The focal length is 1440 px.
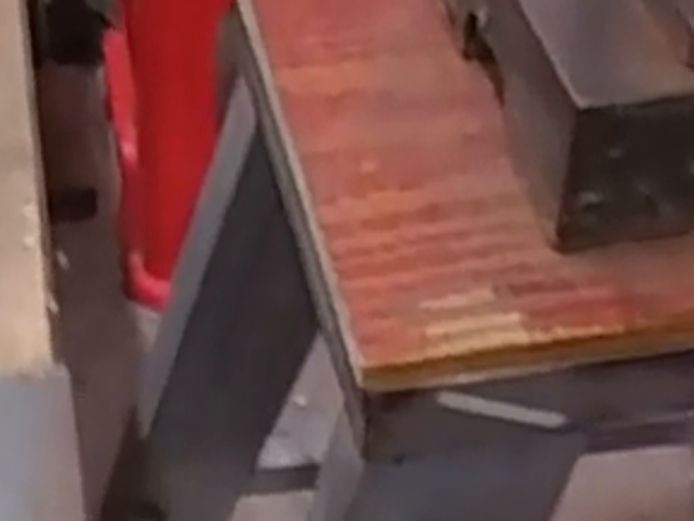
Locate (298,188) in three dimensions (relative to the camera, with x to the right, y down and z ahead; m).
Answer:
(-0.023, -0.033, 0.668)

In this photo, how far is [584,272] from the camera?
2.015ft

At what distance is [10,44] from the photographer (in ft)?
2.141

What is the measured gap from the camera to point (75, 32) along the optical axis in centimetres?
170.2

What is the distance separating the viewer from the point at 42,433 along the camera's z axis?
495 mm

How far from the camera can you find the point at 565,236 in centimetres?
62.2

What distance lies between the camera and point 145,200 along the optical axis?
1481 mm

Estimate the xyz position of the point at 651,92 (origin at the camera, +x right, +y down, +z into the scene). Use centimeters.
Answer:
(11.5, -6.5, 57.6)

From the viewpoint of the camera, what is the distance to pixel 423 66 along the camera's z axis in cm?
71.4

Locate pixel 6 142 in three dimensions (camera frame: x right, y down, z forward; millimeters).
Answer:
(-146, -51, 603)

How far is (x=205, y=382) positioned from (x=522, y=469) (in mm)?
416

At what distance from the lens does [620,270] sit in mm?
617

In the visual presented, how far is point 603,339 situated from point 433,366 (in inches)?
2.72

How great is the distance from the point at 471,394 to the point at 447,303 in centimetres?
3.8

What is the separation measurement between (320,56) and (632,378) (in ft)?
0.733

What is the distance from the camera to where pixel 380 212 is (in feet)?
2.094

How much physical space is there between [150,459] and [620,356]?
54.8cm
